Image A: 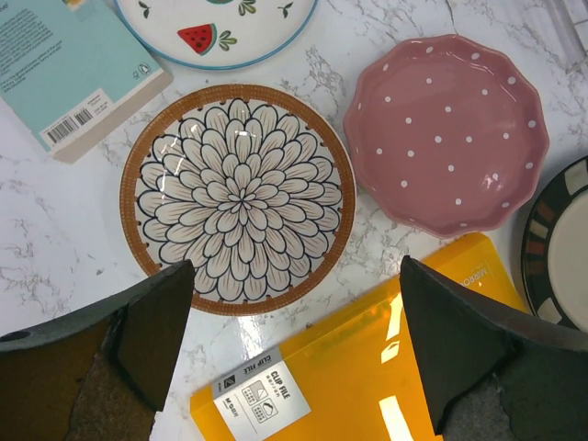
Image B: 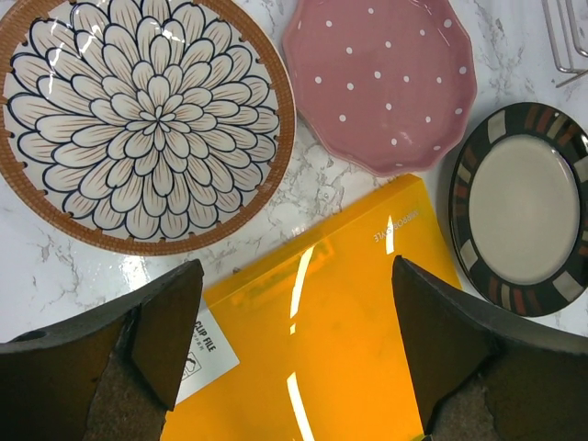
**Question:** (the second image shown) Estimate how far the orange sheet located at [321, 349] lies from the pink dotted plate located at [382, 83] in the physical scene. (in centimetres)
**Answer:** 25.3 cm.

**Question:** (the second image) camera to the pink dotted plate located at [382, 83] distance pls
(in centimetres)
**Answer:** 33.7 cm.

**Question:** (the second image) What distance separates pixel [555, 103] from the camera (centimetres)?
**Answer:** 41.8 cm.

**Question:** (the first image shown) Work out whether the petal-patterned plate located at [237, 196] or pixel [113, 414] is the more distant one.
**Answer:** The petal-patterned plate located at [237, 196].

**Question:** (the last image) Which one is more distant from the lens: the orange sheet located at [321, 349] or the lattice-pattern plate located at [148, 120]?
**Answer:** The orange sheet.

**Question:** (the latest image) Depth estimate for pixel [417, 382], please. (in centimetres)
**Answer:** 11.6 cm.

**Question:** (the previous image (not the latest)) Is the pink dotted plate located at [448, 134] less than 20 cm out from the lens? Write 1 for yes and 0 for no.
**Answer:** 0

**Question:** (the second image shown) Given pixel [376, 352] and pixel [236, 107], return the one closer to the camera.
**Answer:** Pixel [236, 107].

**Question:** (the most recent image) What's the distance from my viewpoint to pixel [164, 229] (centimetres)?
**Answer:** 26.7 cm.

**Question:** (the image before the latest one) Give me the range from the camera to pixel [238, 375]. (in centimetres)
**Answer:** 32.6 cm.

